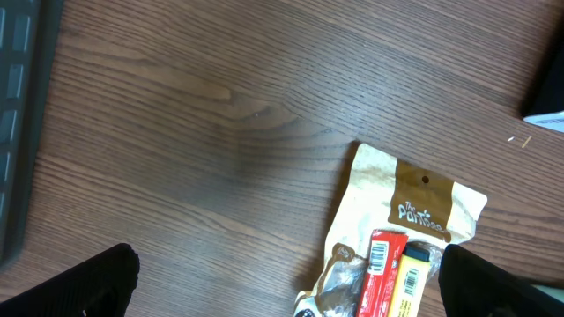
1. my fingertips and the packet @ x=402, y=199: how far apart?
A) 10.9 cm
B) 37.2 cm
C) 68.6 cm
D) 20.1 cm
D)
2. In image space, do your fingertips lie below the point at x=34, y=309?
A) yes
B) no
B)
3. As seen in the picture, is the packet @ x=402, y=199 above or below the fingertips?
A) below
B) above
B)
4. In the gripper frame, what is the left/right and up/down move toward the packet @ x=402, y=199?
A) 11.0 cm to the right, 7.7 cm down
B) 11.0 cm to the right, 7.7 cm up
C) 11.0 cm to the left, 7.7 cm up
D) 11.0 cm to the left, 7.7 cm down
A)
